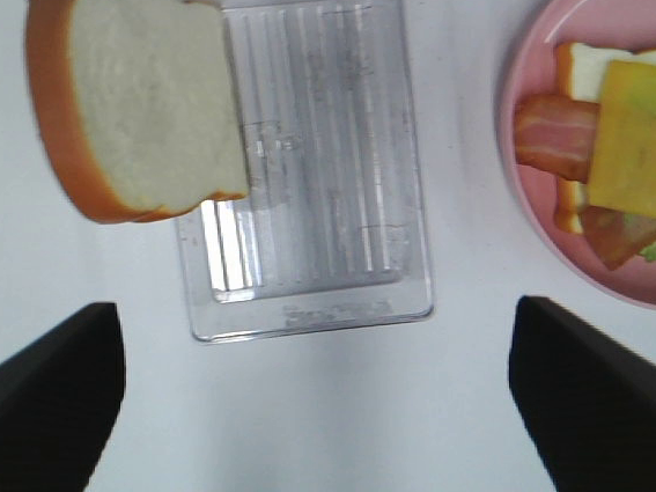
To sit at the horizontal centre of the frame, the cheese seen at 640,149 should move left.
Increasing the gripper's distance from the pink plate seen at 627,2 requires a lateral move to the left.
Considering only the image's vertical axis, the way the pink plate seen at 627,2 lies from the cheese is up.
